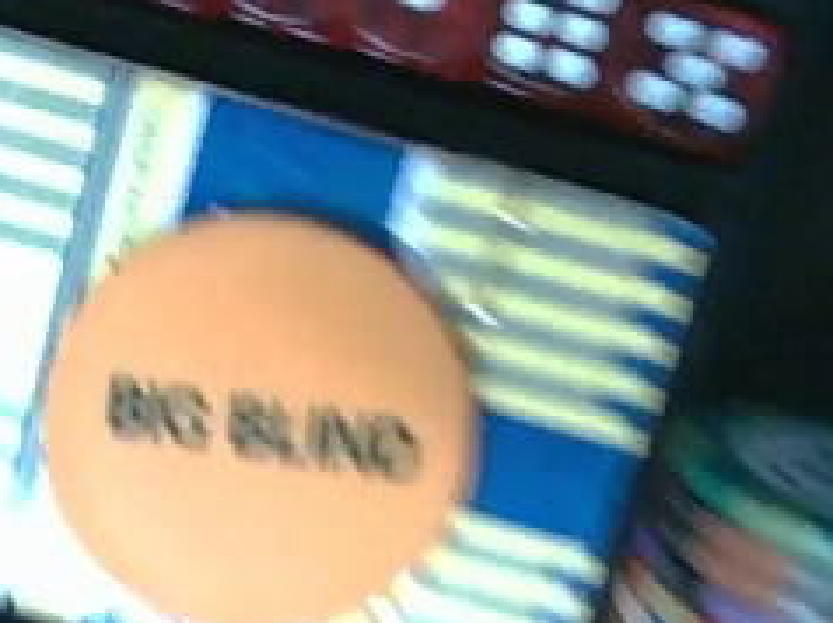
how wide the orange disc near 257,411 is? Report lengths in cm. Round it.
5
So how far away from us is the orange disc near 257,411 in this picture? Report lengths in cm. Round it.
15
